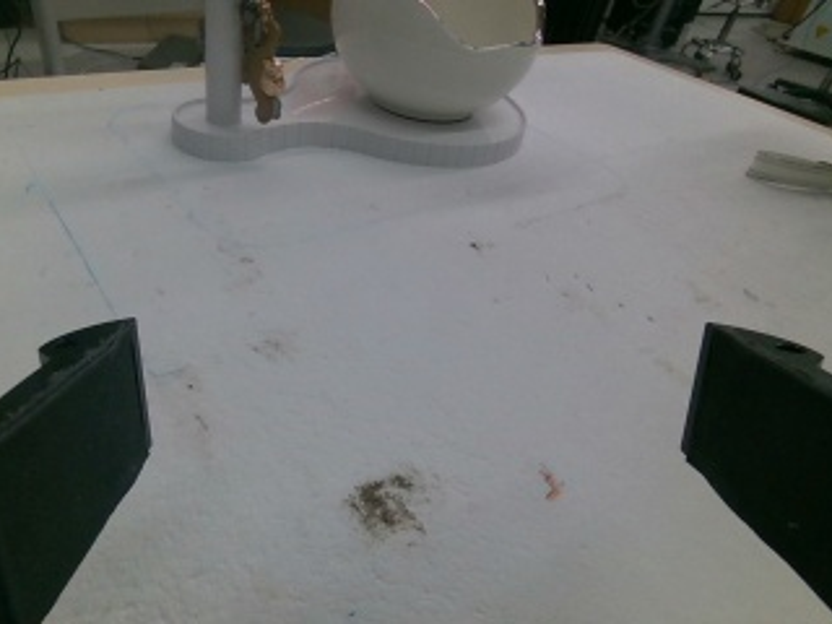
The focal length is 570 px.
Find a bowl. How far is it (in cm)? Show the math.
Location: (438, 55)
Edge pixels: (344, 61), (531, 61)
Apparent size = 531 - 344 = 187 px
Real size ≈ 11.4 cm
Depth = focal length * real size / apparent size = 570 * 11.4 / 187 = 34.7 cm
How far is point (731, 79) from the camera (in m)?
3.29
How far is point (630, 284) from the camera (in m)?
0.28
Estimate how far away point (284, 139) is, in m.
0.34
